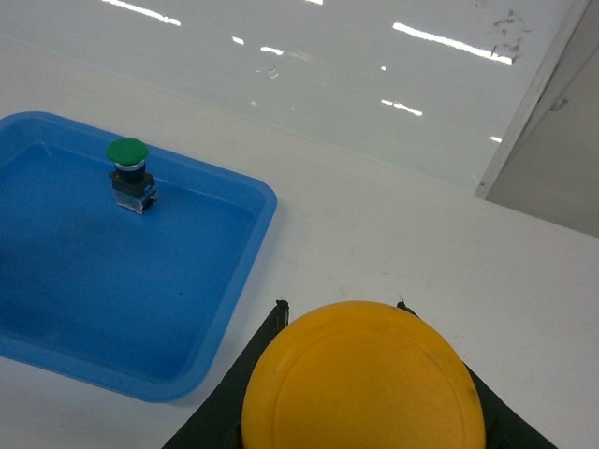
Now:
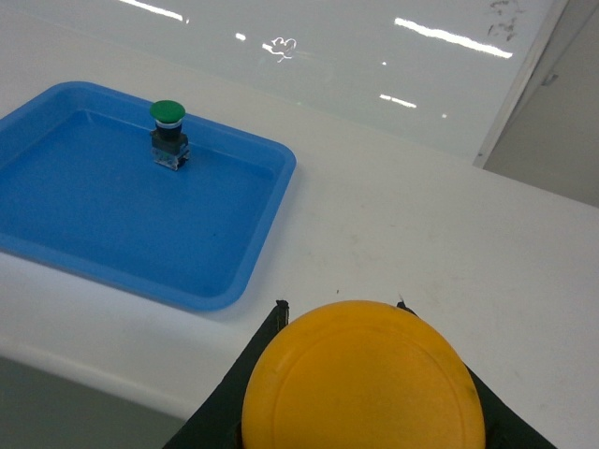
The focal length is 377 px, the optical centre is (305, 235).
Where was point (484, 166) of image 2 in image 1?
[487, 197]
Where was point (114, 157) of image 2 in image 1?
[71, 199]
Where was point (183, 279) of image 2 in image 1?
[140, 352]
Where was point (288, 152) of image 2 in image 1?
[268, 190]
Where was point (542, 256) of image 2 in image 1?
[553, 304]
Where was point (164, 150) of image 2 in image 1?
[126, 192]
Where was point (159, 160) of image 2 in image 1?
[122, 202]
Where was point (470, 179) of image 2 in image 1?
[472, 212]
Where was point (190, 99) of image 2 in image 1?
[164, 128]
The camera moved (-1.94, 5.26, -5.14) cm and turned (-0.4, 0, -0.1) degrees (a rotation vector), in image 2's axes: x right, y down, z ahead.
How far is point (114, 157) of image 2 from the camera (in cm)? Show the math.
Match in image 1: (71, 199)
Lens distortion: small
With the camera's turn undone = (71, 199) rotated by (0.4, 0, 0.1) degrees = (71, 196)
Parallax in x = 71 − 114 = -43 px
Pixels from centre = 71 − 305 = -234 px
Depth = (focal length × move right − pixels from centre × move ahead) / parallax = (377 × (-1.94) − (-234) × (-5.14)) / (-43) = (-731.38 − 1202.76) / (-43) = -1934.14 / (-43) = 45.0 cm
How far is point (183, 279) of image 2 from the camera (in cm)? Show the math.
Match in image 1: (140, 352)
Lens distortion: small
With the camera's turn undone = (140, 352) rotated by (0.4, 0, 0.1) degrees = (140, 349)
Parallax in y = 349 − 279 = 70 px
Pixels from centre = 349 − 235 = 114 px
Depth = (focal length × move down − pixels from centre × move ahead) / parallax = (377 × 5.26 − 114 × (-5.14)) / 70 = (1983.02 − (-585.96)) / 70 = 2568.98 / 70 = 36.7 cm
